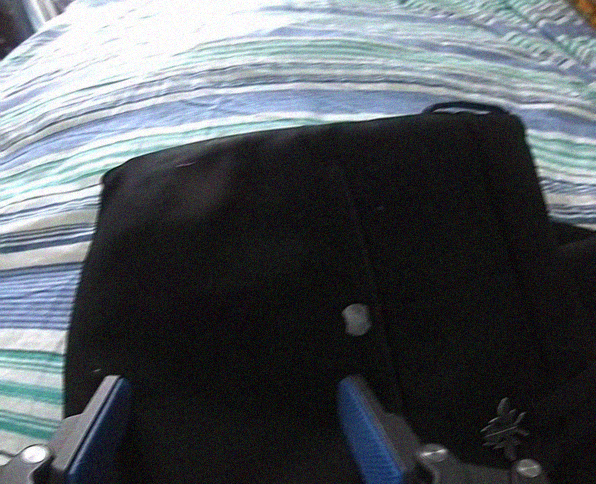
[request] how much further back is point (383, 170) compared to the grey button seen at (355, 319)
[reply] 2.1 centimeters
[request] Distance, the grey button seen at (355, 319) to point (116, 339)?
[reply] 9.0 centimeters
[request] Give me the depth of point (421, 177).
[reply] 14.3 centimeters
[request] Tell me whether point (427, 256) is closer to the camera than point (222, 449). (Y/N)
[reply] N
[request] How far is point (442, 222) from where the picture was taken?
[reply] 13.6 centimeters
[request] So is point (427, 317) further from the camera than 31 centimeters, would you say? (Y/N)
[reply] N
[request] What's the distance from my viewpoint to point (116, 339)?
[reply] 12.0 centimeters
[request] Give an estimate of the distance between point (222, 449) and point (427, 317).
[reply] 8.5 centimeters
